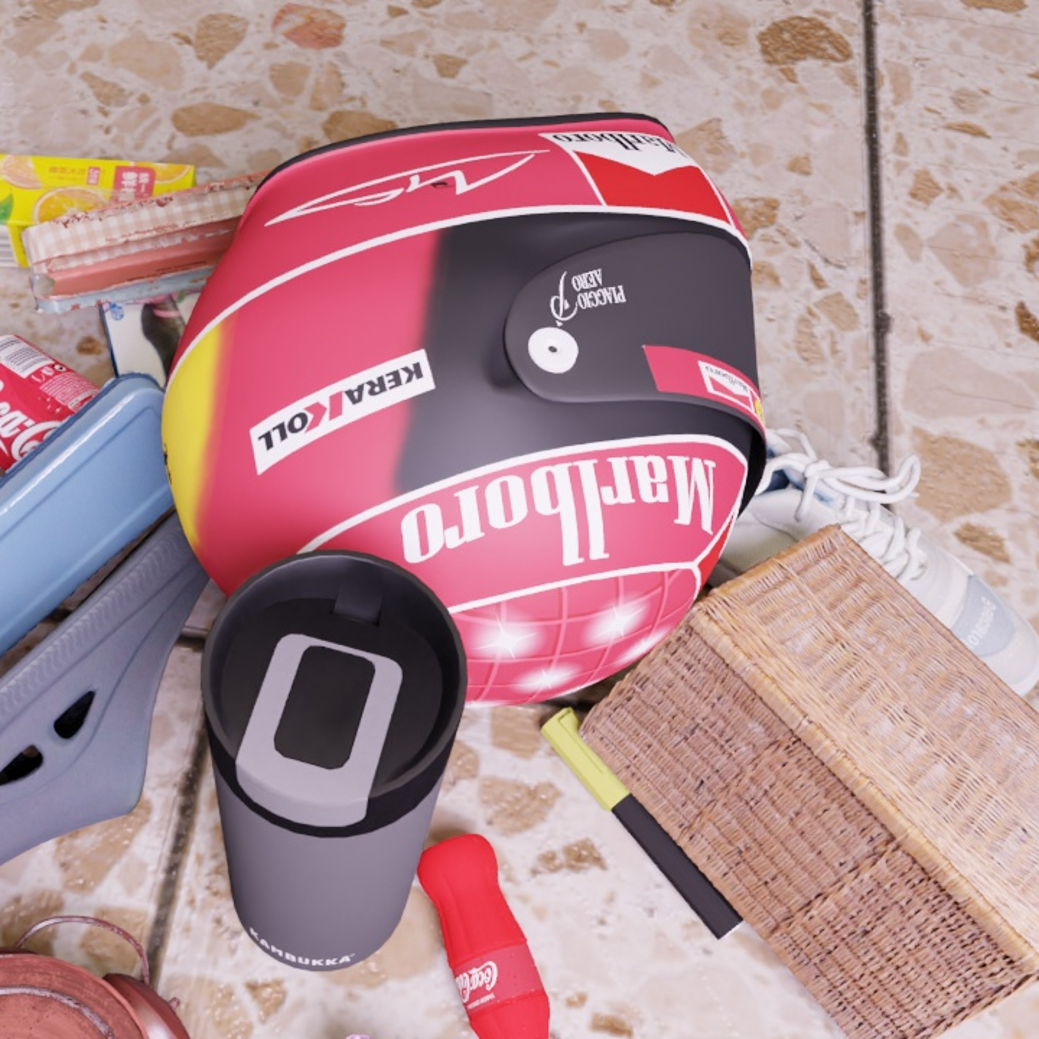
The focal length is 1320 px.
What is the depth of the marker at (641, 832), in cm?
61.6
